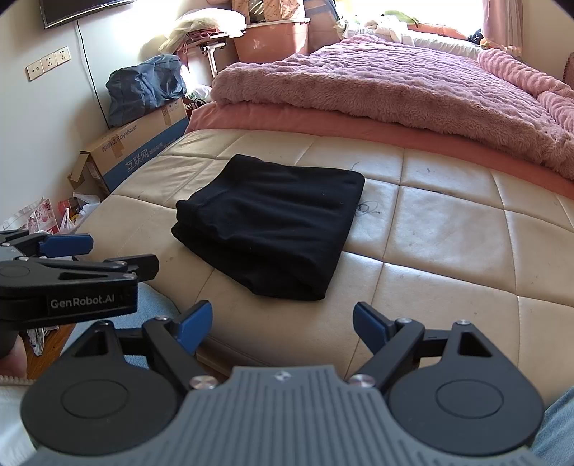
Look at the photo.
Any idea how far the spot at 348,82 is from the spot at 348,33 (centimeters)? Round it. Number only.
165
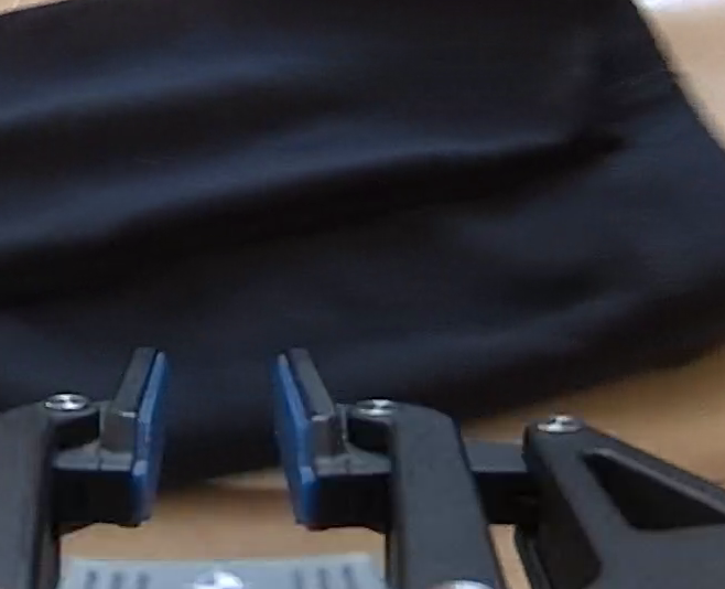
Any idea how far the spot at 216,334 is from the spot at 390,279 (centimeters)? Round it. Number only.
5
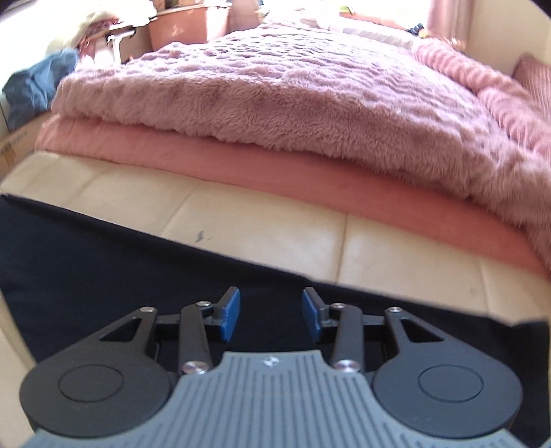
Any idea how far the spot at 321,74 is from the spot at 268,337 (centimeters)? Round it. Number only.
42
